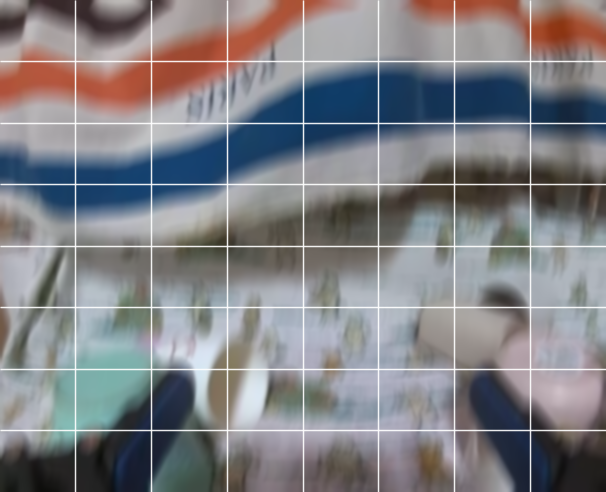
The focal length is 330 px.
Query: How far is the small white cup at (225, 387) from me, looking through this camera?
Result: 10.1 inches
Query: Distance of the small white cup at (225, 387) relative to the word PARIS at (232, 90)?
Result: 11.6 inches
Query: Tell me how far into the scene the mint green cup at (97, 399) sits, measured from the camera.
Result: 5.0 inches
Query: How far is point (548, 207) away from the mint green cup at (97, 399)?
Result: 25.3 inches
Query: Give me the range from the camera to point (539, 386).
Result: 4.9 inches
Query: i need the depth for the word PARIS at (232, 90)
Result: 12.5 inches
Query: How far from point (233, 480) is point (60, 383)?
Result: 5.0 inches
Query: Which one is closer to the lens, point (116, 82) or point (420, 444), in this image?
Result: Point (420, 444)
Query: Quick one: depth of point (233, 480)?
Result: 6.8 inches
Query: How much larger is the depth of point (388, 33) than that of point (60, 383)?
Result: 4.3 inches
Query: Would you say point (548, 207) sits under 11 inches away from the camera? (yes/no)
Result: No
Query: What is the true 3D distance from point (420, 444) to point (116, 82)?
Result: 19.8 inches
